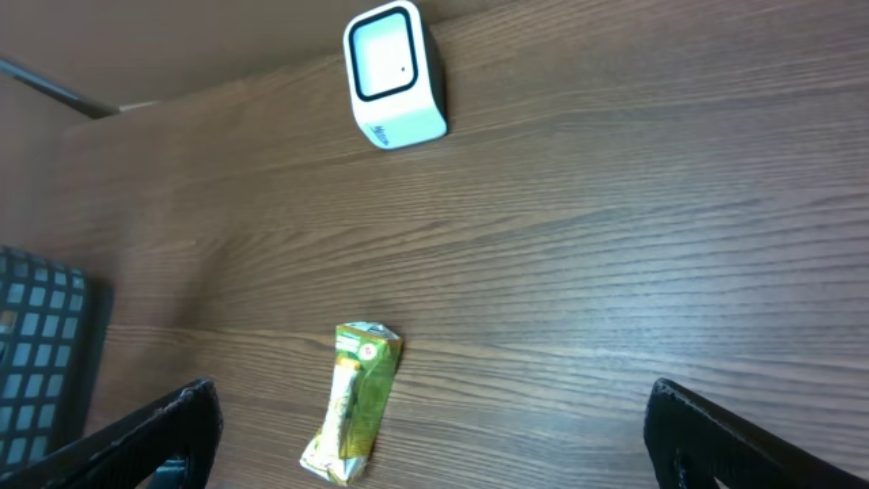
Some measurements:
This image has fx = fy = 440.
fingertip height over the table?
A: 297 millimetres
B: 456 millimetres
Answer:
A
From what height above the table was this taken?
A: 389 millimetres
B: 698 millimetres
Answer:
A
